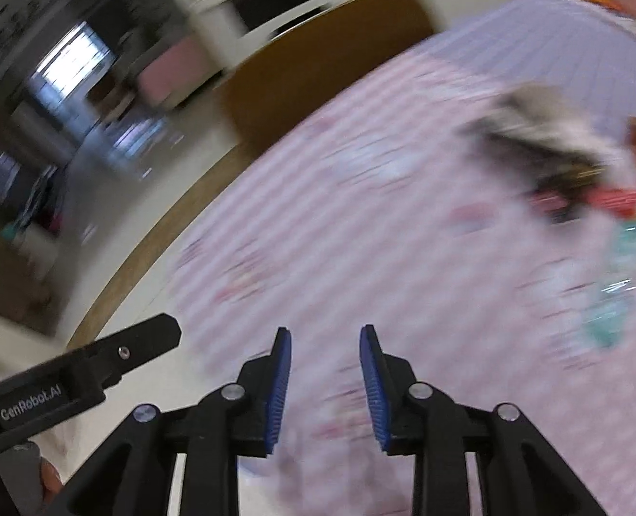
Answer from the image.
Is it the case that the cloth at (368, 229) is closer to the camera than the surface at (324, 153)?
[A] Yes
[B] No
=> [A] Yes
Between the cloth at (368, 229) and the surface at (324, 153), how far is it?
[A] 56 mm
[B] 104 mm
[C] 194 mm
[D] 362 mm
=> [B] 104 mm
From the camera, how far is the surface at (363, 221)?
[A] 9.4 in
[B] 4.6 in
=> [A] 9.4 in
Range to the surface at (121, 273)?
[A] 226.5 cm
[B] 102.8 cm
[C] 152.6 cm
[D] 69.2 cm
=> [C] 152.6 cm
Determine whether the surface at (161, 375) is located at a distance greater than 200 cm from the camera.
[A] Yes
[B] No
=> [B] No
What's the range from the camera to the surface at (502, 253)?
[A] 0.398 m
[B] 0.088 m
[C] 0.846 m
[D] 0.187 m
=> [D] 0.187 m
